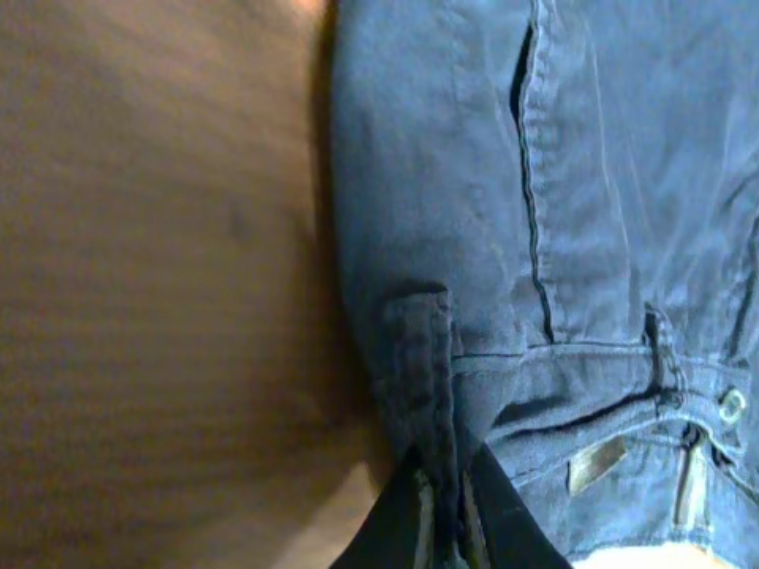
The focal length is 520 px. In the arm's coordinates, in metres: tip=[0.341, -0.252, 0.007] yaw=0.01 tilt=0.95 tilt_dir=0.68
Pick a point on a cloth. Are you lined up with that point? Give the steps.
Cloth: pixel (639, 207)
Going straight down, the gripper lands at: (371, 448)
Offset right in the image: about 0.112 m
Offset up in the image: about 0.070 m
Image right, in the arm's axes = (cos(yaw), sin(yaw)) = (cos(0.01), sin(0.01)) = (1.000, 0.010)
Image up, in the arm's axes = (-sin(yaw), cos(yaw)) = (-0.010, 1.000)
Move = offset right * image right + offset up * image up = 0.112 * (1.000, 0.010) + 0.070 * (-0.010, 1.000) = (0.111, 0.071) m
Target = tip + move = (0.341, -0.252) + (0.111, 0.071) = (0.452, -0.181) m
Length of the move = sqrt(0.111^2 + 0.071^2) = 0.132 m
Lined up (within 0.02 m)? 0.132 >= 0.02, so no
